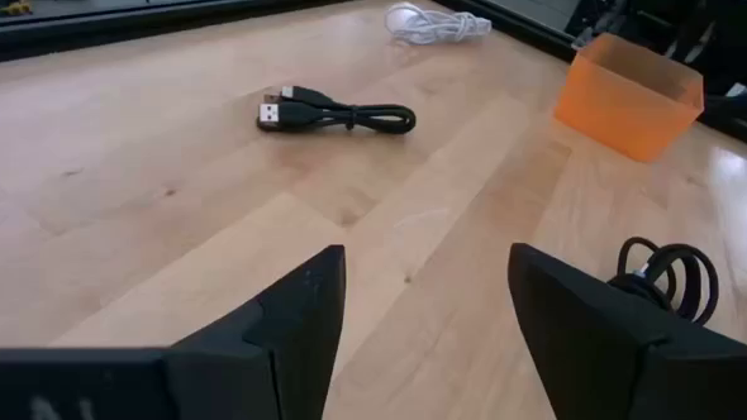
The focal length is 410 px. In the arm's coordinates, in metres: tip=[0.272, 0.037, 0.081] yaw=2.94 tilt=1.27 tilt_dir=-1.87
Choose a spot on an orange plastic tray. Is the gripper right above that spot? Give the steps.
Orange plastic tray: at (632, 95)
Going straight down, the gripper lands at: (345, 416)
Offset right in the image ≈ 0.236 m
Offset up in the image ≈ 0.290 m
Image right, in the arm's axes = (cos(yaw), sin(yaw)) = (cos(2.94), sin(2.94)) = (-0.980, 0.200)
Image up, in the arm's axes = (-sin(yaw), cos(yaw)) = (-0.200, -0.980)
Move = offset right × image right + offset up × image up = 0.236 × (-0.980, 0.200) + 0.290 × (-0.200, -0.980) = (-0.289, -0.237) m
Goal = tip + move = (0.272, 0.037) + (-0.289, -0.237) = (-0.017, -0.200) m
Distance to move = √((-0.289)² + (-0.237)²) = 0.374 m
Lined up (within 0.02 m)? 0.374 ≥ 0.02, so no
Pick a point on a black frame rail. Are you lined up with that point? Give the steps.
Black frame rail: at (19, 38)
Going straight down, the gripper lands at: (345, 416)
Offset right in the image ≈ -0.252 m
Offset up in the image ≈ 0.212 m
Image right, in the arm's axes = (cos(yaw), sin(yaw)) = (cos(2.94), sin(2.94)) = (-0.980, 0.200)
Image up, in the arm's axes = (-sin(yaw), cos(yaw)) = (-0.200, -0.980)
Move = offset right × image right + offset up × image up = -0.252 × (-0.980, 0.200) + 0.212 × (-0.200, -0.980) = (0.205, -0.258) m
Goal = tip + move = (0.272, 0.037) + (0.205, -0.258) = (0.477, -0.221) m
Distance to move = √(0.205² + (-0.258)²) = 0.330 m
Lined up (within 0.02 m)? 0.330 ≥ 0.02, so no
